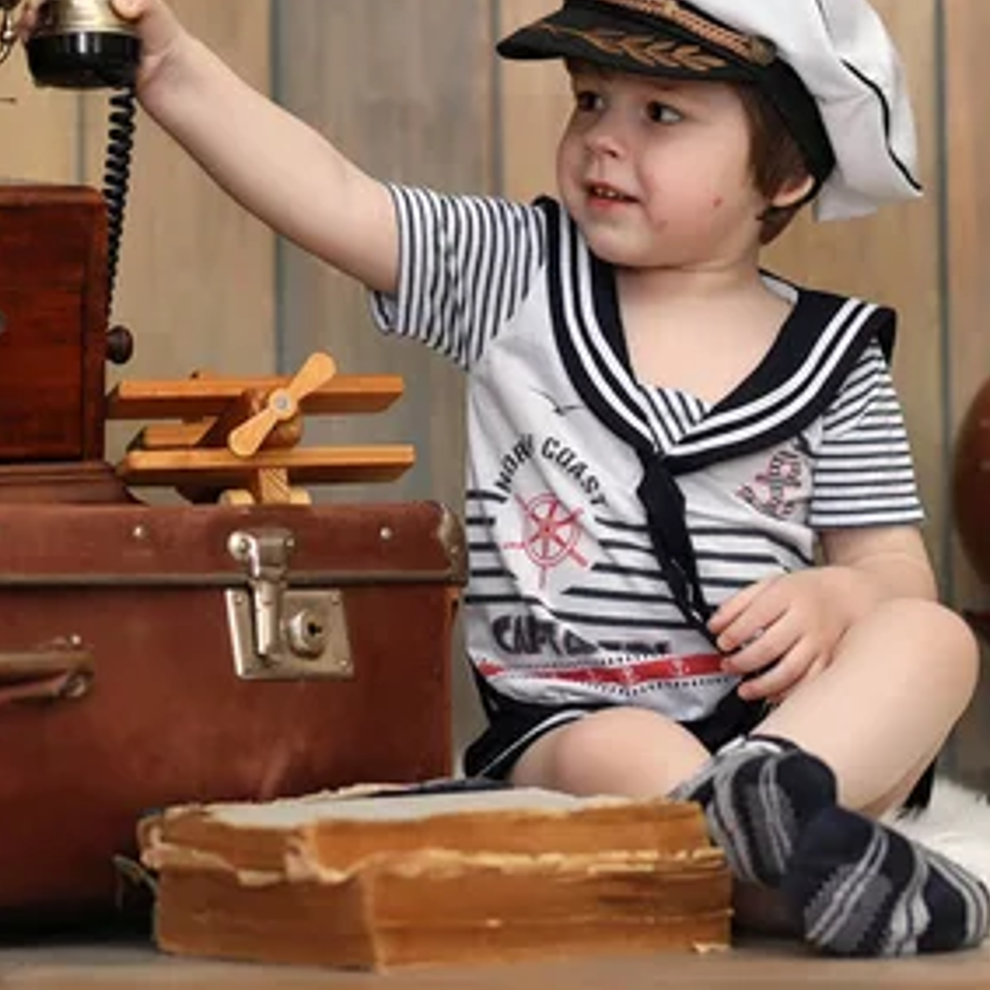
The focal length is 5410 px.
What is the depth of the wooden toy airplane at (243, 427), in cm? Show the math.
Opposite edges: (112, 420), (400, 379)
Physical size ≈ 25.2 cm
Apparent size = √((400 − 112)² + (420 − 379)²) = 291 px
Depth = focal length × physical size / apparent size = 5410 × 25.2 / 291 = 468.5 cm
